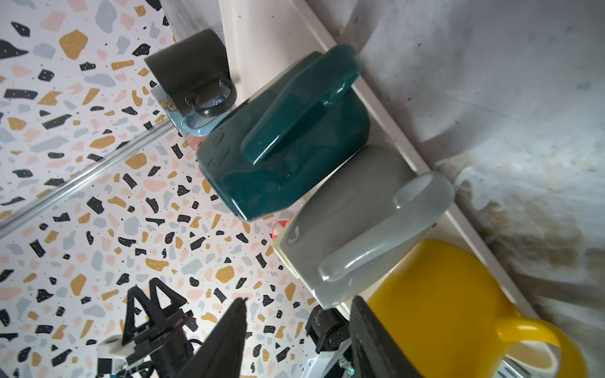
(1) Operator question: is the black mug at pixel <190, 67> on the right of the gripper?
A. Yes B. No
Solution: B
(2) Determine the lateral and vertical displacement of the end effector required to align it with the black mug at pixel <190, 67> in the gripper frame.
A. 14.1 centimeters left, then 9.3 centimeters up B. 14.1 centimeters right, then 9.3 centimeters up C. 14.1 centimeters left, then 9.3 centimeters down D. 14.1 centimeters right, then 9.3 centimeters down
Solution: A
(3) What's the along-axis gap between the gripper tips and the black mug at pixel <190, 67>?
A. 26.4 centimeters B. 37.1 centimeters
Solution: A
